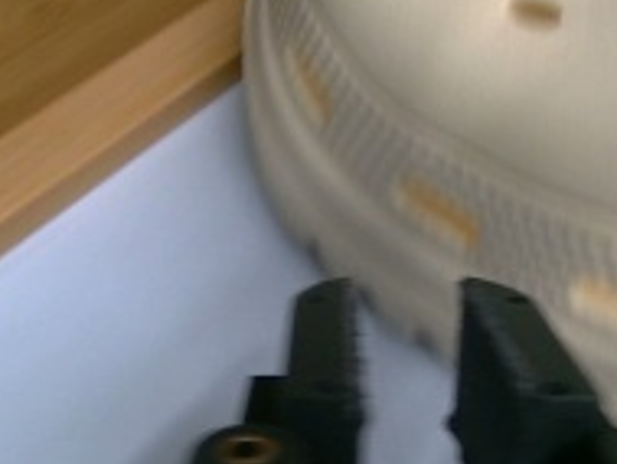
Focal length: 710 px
Say which is nearer to the lens: the surface at (138, 21) or the surface at (409, 171).
[A] the surface at (138, 21)
[B] the surface at (409, 171)
B
Determine whether the surface at (184, 106) is positioned at a distance of less than 70 millimeters from the camera.
[A] No
[B] Yes
A
How much is the distance from the surface at (138, 21) to the surface at (426, 70)?
[A] 60 millimeters
[B] 103 millimeters
B
Report the depth value at the surface at (572, 8).
[A] 185 millimeters
[B] 114 millimeters
[C] 71 millimeters
[D] 44 millimeters
B
Is the surface at (288, 184) further back in the scene than the surface at (426, 70)?
[A] No
[B] Yes
B
Determine the distance from the surface at (184, 106) to the surface at (572, 8).
[A] 400 millimeters
[B] 804 millimeters
[C] 199 millimeters
[D] 99 millimeters
D
Looking at this photo, what's the depth of the surface at (344, 266)?
[A] 146 millimeters
[B] 72 millimeters
[C] 36 millimeters
A
What distance is there between the surface at (409, 171) and the surface at (344, 266)?
[A] 27 millimeters
[B] 14 millimeters
[C] 7 millimeters
A
